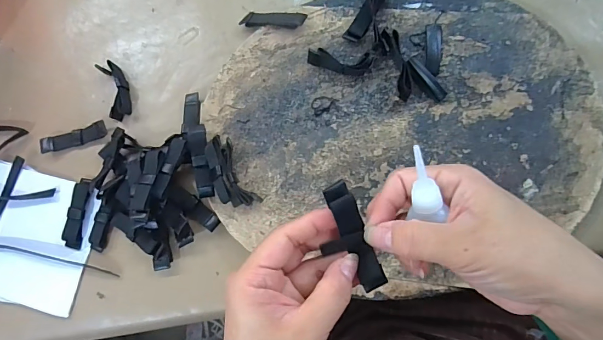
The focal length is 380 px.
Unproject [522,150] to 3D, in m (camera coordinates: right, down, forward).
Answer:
(0.193, -0.017, 0.334)

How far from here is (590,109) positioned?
13.03 inches

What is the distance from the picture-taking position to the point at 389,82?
35.3cm

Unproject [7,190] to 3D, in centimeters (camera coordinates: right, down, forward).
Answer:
(-30.6, 2.1, 38.7)

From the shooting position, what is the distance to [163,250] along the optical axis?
14.17 inches

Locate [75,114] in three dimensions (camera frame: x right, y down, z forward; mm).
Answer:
(-239, -59, 396)

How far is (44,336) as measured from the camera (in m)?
0.370

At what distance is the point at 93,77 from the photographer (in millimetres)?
401

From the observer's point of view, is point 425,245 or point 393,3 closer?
point 425,245

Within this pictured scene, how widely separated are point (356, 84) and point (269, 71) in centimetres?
8.4

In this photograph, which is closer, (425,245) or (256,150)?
(425,245)

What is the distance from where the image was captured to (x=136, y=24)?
15.90 inches

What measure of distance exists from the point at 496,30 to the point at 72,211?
17.37 inches

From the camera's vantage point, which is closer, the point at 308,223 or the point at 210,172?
the point at 308,223

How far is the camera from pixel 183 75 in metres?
0.396

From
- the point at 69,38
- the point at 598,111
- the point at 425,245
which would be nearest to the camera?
the point at 425,245

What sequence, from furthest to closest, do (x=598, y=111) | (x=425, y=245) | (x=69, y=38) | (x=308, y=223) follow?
(x=69, y=38) → (x=598, y=111) → (x=308, y=223) → (x=425, y=245)

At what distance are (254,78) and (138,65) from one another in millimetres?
132

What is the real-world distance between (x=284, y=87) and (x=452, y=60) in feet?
0.513

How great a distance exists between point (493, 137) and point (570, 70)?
0.286ft

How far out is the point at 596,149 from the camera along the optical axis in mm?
326

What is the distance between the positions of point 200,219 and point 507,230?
266 millimetres

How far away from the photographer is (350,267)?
9.03 inches
